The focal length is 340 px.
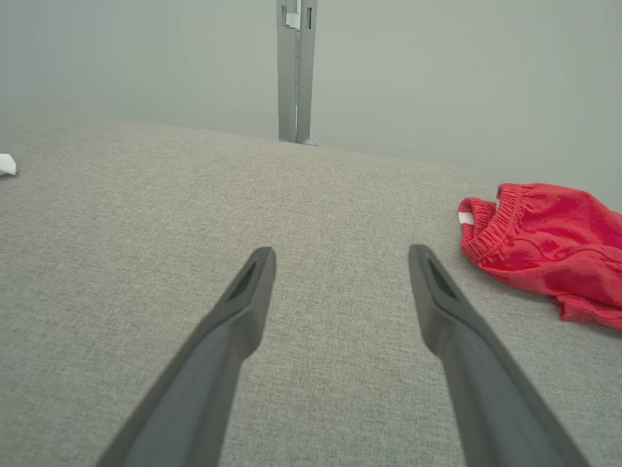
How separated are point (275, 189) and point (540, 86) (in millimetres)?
583

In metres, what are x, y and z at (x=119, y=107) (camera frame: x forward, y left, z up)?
(0.751, 0.429, 0.281)

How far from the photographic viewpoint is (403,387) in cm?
19.4

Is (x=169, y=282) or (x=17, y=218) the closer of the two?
(x=169, y=282)

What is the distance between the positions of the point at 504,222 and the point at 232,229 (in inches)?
8.98

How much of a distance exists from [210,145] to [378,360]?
1.056 feet

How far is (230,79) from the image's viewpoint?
2.220 ft

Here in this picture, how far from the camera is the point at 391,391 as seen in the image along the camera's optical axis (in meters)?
0.192

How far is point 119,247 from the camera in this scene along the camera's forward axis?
10.25 inches

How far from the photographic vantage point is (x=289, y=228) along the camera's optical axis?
29.0 centimetres

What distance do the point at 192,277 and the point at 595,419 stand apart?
27.3cm

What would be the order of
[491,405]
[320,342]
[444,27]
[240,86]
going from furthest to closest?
[240,86] > [444,27] > [320,342] > [491,405]

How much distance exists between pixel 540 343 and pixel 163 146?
0.415 m

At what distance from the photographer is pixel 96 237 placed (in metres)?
0.268

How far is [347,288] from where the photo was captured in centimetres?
24.5

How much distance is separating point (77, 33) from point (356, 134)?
0.600 metres

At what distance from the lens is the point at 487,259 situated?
25.0cm

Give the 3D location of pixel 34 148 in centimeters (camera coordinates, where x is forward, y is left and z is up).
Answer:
(36.9, 30.4, 9.4)

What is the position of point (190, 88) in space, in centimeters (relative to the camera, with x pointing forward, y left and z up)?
(70.1, 25.3, 30.4)

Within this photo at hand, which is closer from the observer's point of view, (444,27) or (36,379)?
(36,379)

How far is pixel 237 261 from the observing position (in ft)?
0.839

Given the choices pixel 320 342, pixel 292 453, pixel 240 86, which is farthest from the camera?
pixel 240 86
